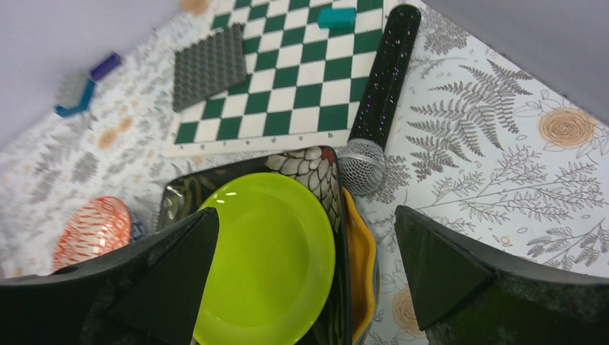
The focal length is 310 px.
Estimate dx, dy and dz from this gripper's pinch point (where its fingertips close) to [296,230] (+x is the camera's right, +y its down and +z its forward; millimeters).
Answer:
(-8, 26, 105)

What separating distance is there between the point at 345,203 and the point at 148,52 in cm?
53.2

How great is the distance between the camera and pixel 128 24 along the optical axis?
578 millimetres

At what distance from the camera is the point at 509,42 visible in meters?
0.337

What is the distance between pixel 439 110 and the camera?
1.088 ft

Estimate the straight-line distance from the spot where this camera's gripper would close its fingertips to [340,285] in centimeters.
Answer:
9.7

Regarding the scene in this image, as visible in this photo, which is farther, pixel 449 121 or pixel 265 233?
pixel 449 121

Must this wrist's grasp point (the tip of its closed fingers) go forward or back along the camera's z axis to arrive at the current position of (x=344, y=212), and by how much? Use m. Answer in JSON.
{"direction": "forward", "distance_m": 0.091}

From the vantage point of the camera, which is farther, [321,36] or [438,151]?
[321,36]

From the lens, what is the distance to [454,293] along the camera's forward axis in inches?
3.53

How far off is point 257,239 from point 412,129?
0.651ft

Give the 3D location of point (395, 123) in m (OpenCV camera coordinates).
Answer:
(0.097, -0.058, 0.343)

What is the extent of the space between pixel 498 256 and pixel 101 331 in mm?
100

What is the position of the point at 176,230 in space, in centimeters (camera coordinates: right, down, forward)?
(-4.7, 1.9, 11.0)

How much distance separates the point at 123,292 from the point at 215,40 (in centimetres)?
50.7

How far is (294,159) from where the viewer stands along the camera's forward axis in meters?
0.280

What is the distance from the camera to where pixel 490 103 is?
0.315 meters

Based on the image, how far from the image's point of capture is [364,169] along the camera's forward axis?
0.286m

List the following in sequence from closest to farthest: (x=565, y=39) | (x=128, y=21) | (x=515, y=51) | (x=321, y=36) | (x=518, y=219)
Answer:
(x=518, y=219) → (x=565, y=39) → (x=515, y=51) → (x=321, y=36) → (x=128, y=21)

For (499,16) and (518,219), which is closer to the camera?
(518,219)

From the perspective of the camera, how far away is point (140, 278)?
82mm

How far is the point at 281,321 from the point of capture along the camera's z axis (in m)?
0.231

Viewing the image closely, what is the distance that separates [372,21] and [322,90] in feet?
0.396

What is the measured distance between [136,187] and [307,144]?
0.864 feet

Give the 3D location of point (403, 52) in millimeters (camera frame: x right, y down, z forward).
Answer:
(105, -135, 339)

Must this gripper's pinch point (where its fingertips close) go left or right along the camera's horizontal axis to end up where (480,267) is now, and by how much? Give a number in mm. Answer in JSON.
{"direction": "right", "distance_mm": 44}

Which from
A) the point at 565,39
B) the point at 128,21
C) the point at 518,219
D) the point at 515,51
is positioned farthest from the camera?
the point at 128,21
